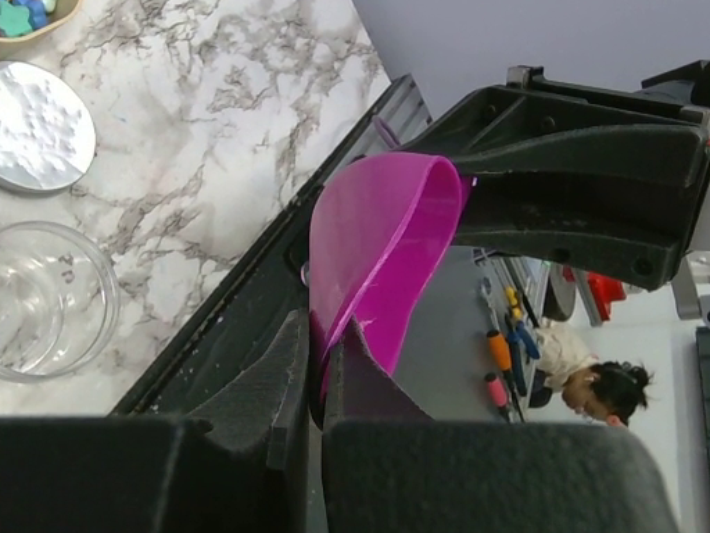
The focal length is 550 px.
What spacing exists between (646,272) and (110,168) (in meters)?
0.343

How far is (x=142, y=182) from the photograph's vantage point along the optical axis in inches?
15.84

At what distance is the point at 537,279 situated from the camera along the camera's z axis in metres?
1.143

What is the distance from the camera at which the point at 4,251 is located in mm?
318

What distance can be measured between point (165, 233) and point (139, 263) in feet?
0.109

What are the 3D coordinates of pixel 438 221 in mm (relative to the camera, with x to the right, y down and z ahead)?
(30, -16, 198)

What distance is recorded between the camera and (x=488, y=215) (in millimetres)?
231

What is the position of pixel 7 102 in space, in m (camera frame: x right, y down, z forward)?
(-0.210, -0.099, 0.321)

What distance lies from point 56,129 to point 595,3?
0.611 m

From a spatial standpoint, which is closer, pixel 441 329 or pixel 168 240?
pixel 168 240

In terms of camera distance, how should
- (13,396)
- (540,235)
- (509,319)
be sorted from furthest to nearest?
(509,319) → (13,396) → (540,235)

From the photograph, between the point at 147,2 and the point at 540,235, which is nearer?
the point at 540,235

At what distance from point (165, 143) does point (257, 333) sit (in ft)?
0.575

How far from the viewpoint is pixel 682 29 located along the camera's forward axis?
633mm

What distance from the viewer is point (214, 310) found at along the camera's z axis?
441mm

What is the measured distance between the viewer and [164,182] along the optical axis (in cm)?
41.9

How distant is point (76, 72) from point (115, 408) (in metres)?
0.232

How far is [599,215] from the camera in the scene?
0.746 feet

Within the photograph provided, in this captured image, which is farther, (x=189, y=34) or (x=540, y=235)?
(x=189, y=34)

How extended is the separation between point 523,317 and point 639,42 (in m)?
0.520

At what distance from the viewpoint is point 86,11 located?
38.4 centimetres

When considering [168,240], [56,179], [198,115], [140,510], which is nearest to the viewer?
[140,510]

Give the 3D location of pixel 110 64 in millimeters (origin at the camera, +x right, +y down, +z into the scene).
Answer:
(-181, -149, 393)
